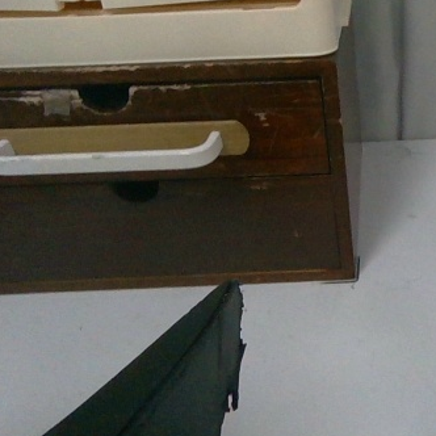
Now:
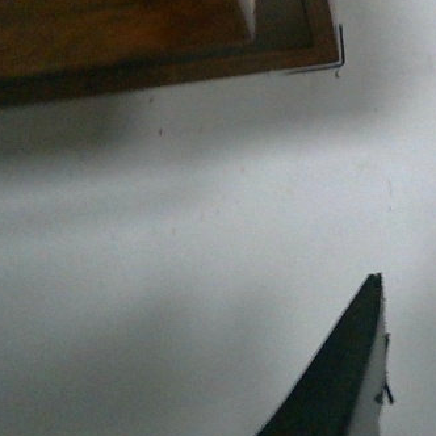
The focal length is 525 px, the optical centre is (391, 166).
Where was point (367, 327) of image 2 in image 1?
on the gripper
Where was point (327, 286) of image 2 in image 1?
[295, 360]
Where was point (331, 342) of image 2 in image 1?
on the gripper
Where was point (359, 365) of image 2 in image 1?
on the gripper
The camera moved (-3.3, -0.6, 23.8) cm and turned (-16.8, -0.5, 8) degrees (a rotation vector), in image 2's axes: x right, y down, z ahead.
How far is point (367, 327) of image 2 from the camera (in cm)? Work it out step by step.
Same point in image 1: it moves with the camera, so can't triangulate
Estimated depth ≈ 8.4 cm
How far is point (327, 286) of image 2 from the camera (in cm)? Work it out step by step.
Same point in image 1: (295, 360)
Lens distortion: small
With the camera's turn undone = (295, 360) rotated by (16.8, 0.5, -8) degrees = (321, 208)
Parallax in y = 208 - 286 = -78 px
Pixels from centre = 208 - 166 = 42 px
Depth = (focal length * move down - pixels from centre * move ahead) / parallax = (525 * (-0.6) - 42 * 23.8) / (-78) = (-315 - 999.6) / (-78) = -1314.6 / (-78) = 16.9 cm
